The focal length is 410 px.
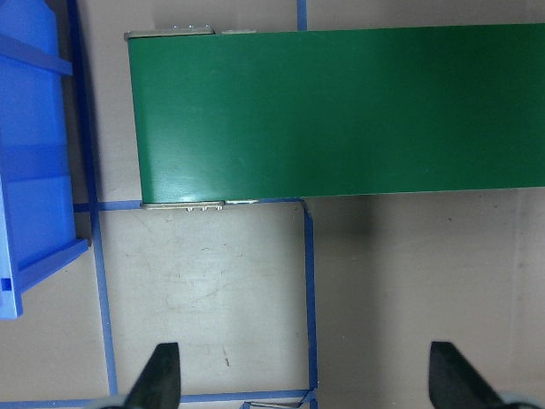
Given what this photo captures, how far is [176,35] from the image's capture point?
0.369 metres

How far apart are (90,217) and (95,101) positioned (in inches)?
5.03

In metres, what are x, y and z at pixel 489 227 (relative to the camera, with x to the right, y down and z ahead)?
(0.249, 0.026, 0.467)

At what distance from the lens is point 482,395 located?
4.35 inches

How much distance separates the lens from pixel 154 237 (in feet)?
1.531

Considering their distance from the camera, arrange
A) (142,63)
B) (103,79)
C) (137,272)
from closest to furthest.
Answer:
(142,63)
(103,79)
(137,272)

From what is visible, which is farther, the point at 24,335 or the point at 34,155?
the point at 24,335

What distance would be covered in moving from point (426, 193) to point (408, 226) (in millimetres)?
42

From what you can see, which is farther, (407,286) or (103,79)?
(407,286)

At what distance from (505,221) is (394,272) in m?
0.139

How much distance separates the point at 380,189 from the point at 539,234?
226 mm

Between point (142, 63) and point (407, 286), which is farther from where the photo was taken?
point (407, 286)

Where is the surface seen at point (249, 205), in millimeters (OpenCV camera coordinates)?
(-26, 1, 462)

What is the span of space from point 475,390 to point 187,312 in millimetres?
406

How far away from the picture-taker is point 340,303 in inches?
18.87

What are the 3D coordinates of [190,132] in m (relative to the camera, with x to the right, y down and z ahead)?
(-0.076, -0.067, 0.382)

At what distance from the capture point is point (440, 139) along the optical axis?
383 millimetres

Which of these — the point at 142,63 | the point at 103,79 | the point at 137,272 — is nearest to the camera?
the point at 142,63

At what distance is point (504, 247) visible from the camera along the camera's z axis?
47.1cm

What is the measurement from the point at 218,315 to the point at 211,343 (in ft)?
0.119

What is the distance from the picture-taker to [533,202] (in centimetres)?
46.4

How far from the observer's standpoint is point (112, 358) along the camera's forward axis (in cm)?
48.7

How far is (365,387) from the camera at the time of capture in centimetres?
49.5
